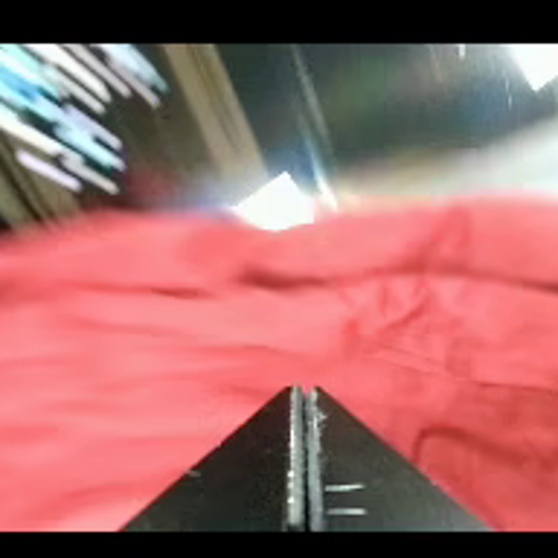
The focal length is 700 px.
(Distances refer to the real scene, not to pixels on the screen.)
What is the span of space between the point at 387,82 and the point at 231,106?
87 mm

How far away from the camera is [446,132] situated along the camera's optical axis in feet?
1.101

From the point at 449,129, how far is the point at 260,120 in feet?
0.381

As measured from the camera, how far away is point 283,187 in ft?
0.899

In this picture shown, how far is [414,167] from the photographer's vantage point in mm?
325

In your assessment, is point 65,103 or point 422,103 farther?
point 422,103

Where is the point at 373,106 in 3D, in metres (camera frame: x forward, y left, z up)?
(0.303, -0.041, 0.074)

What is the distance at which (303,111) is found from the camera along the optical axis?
0.277 metres

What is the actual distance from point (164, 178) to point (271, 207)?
50 mm

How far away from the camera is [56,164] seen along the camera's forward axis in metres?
0.211

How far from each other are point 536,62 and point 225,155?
0.622 feet

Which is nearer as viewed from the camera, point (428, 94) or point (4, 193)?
point (4, 193)

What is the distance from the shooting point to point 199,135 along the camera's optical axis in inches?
9.60

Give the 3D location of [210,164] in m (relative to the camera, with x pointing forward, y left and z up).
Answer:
(0.249, 0.024, 0.041)

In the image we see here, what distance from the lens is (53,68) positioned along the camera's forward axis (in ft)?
0.669

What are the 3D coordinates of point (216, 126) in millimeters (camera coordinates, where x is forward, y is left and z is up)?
(248, 22, 54)

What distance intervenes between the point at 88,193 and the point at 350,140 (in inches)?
4.82

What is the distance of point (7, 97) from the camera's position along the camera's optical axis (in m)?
0.197

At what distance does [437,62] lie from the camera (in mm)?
322

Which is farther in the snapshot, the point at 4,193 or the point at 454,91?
the point at 454,91
